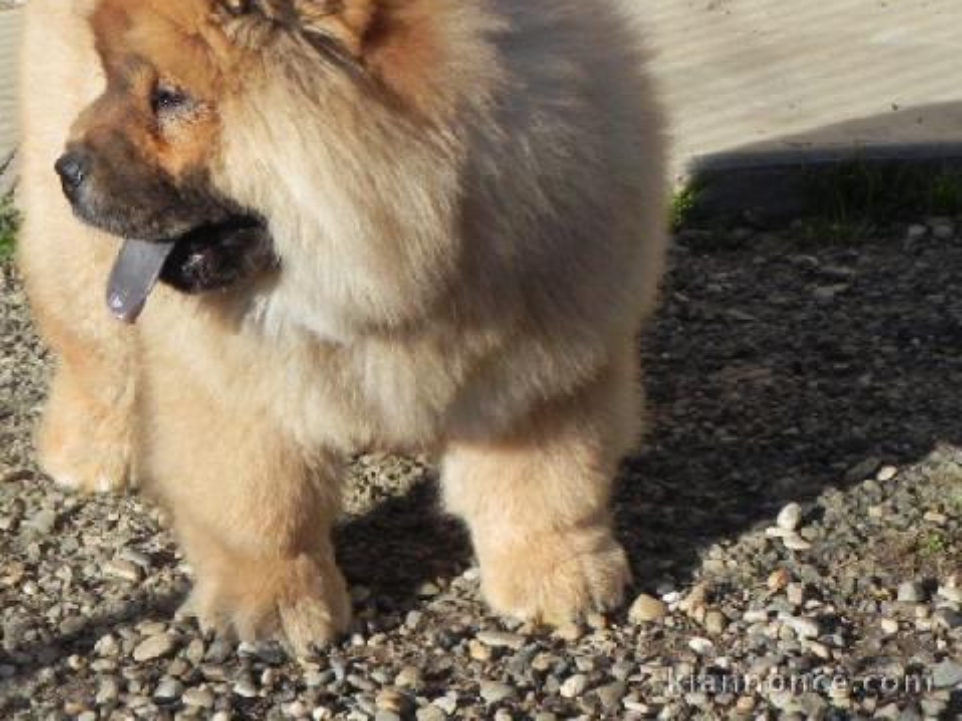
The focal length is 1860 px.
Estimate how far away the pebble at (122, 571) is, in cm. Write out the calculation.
Edges: (102, 564), (142, 578)
Physical size ≈ 7.2 cm
Size in the image = sqrt((142 - 102)^2 + (578 - 564)^2) = 42 px
Distance from the camera = focal length * physical size / size in the image = 1860 * 7.2 / 42 = 318.9 cm
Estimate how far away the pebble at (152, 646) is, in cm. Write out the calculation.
Edges: (131, 654), (177, 639)
Physical size ≈ 7.5 cm
Size in the image = sqrt((177 - 131)^2 + (654 - 639)^2) = 48 px
Distance from the camera = focal length * physical size / size in the image = 1860 * 7.5 / 48 = 290.6 cm
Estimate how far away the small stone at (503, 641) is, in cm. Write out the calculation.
Edges: (475, 636), (524, 642)
Physical size ≈ 7.7 cm
Size in the image = sqrt((524 - 475)^2 + (642 - 636)^2) = 49 px
Distance from the camera = focal length * physical size / size in the image = 1860 * 7.7 / 49 = 292.3 cm
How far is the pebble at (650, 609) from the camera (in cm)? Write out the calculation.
Edges: (628, 609), (667, 609)
Physical size ≈ 6.2 cm
Size in the image = 667 - 628 = 39 px
Distance from the camera = focal length * physical size / size in the image = 1860 * 6.2 / 39 = 295.7 cm
